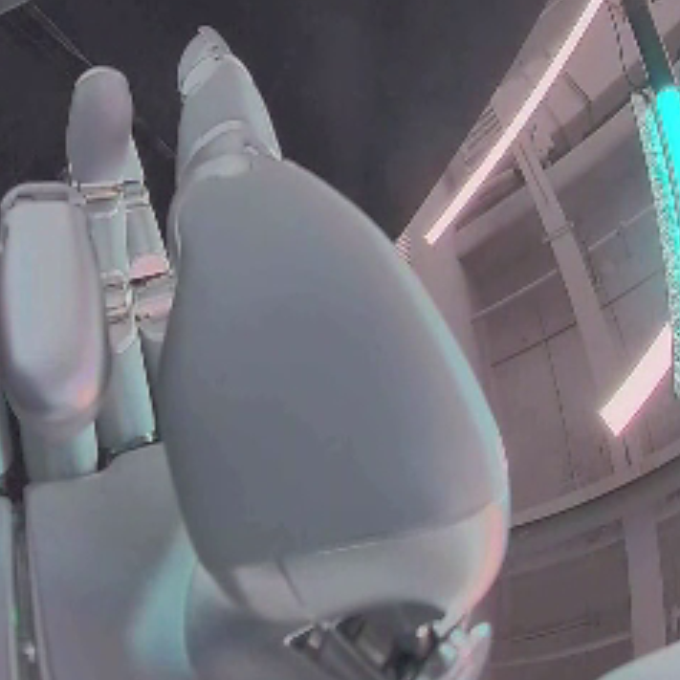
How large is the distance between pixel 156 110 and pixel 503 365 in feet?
9.276

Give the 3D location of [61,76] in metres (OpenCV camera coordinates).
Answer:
(-0.562, -0.419, 0.562)

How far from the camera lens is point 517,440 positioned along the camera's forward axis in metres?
2.631

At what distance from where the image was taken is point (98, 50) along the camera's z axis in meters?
0.627

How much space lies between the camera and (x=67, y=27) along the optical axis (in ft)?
1.782

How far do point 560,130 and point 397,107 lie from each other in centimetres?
245.7

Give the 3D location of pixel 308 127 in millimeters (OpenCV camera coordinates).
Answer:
(-83, -523, 1124)

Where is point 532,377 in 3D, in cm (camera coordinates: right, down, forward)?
(140.8, 27.3, 279.3)

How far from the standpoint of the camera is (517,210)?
2.850 metres

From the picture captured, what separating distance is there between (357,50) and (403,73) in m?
0.178

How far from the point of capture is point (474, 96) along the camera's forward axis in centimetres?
125.7

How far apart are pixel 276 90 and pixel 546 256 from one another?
8.105 ft

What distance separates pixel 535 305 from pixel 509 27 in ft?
6.611

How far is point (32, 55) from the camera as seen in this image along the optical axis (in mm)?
498

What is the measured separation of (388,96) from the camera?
115.8 cm

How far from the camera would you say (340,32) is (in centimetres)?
99.3

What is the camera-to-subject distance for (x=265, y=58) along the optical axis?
95.7 cm

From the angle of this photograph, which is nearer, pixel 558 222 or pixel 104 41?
pixel 104 41

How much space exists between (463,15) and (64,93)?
4.008 feet
